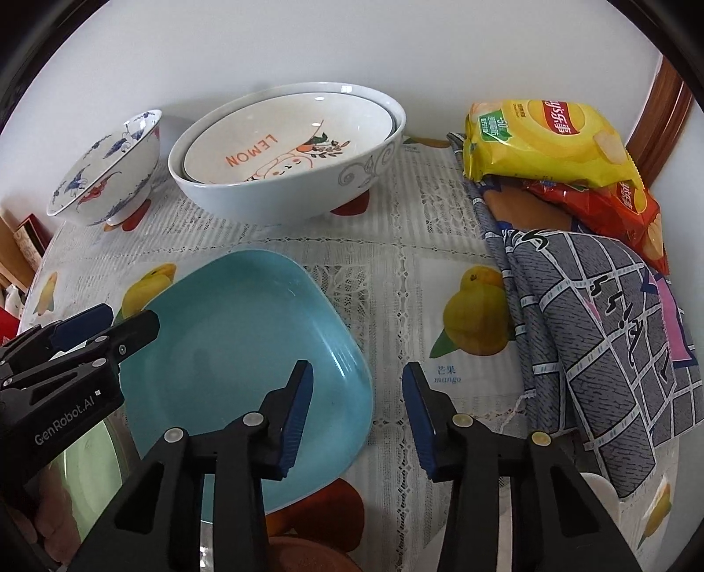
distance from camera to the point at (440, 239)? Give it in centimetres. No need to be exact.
20 cm.

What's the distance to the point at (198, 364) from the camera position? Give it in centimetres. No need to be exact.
14 cm.

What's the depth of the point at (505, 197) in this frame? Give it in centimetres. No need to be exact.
21 cm.

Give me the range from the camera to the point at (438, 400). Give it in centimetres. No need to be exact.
9 cm.

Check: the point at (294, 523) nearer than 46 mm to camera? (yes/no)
No.

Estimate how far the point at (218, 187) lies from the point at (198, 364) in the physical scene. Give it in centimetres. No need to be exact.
11 cm.

